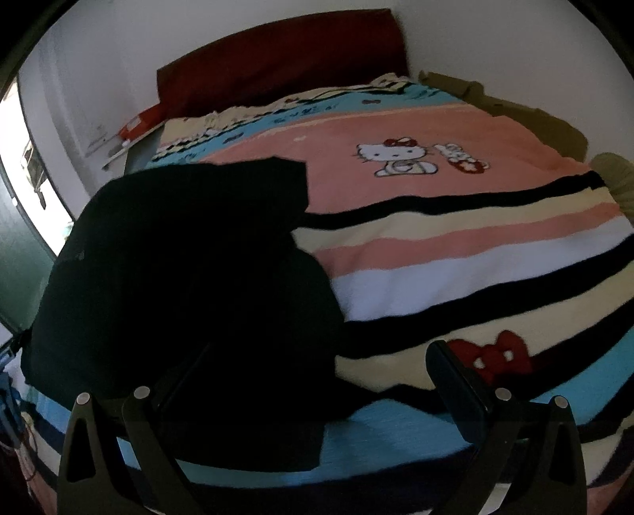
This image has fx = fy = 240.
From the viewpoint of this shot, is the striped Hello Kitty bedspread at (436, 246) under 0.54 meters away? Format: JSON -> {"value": true}
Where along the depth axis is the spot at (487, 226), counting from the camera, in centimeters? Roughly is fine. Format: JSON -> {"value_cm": 25}
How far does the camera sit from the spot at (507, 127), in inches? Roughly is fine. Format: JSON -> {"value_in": 16}
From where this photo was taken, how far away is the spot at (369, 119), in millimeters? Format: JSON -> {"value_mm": 626}
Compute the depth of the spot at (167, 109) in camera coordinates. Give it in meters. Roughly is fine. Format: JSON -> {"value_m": 1.00}
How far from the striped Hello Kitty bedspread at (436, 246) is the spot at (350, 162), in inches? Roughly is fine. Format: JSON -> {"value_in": 11}
